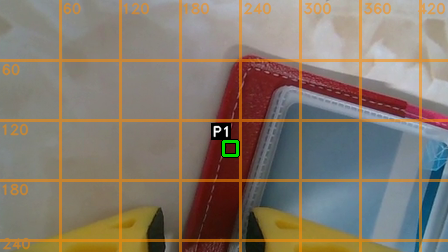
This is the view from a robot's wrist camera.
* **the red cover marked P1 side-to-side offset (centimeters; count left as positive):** -0.7
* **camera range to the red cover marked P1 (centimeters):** 9.4
